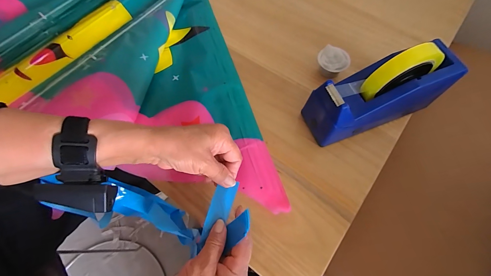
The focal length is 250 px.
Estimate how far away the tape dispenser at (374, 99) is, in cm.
34.6
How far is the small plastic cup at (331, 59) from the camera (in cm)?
43.1
